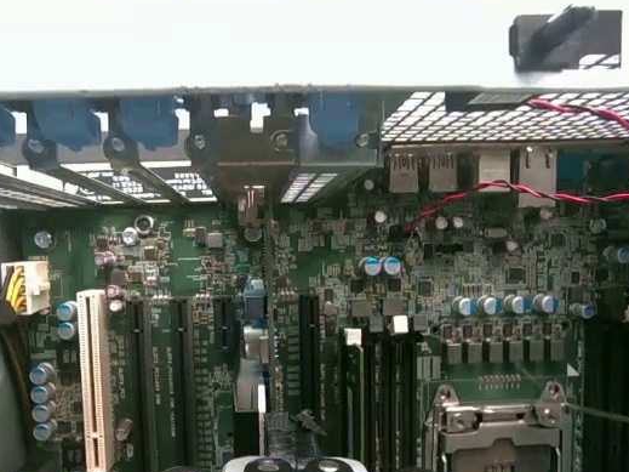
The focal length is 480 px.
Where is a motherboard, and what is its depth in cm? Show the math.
Position in the image: (346, 327)
Endpoints: (29, 324), (583, 342)
Apparent span = sqrt((583 - 29)^2 + (342 - 324)^2) = 554 px
True span: about 27.4 cm
Distance = focal length * true span / apparent span = 480 * 27.4 / 554 = 23.7 cm
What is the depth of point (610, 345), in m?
0.236
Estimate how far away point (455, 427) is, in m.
0.232
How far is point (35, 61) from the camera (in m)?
0.076
